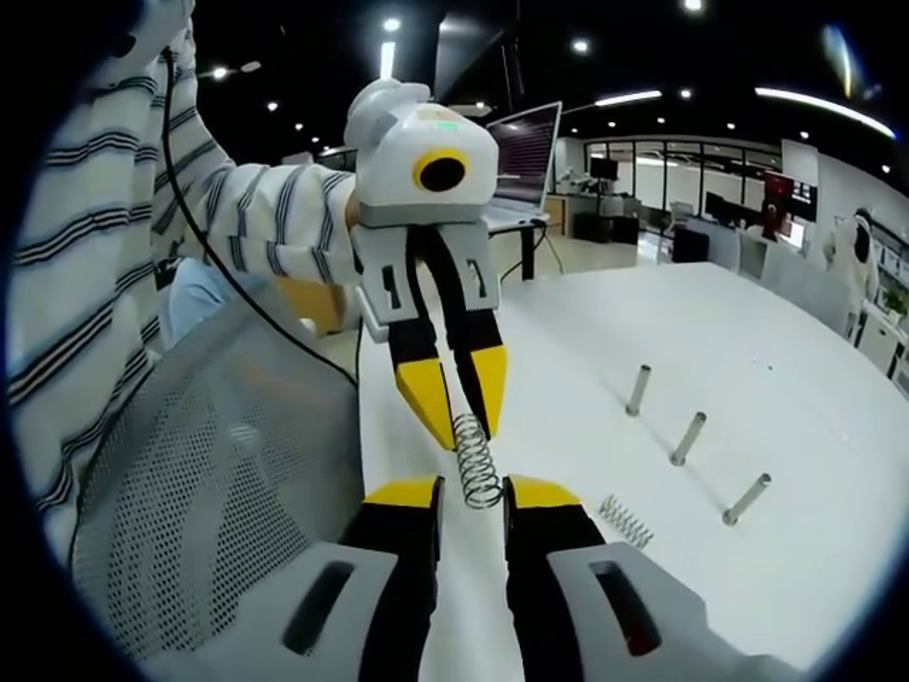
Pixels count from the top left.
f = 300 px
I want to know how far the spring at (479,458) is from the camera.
Roughly 132 millimetres.
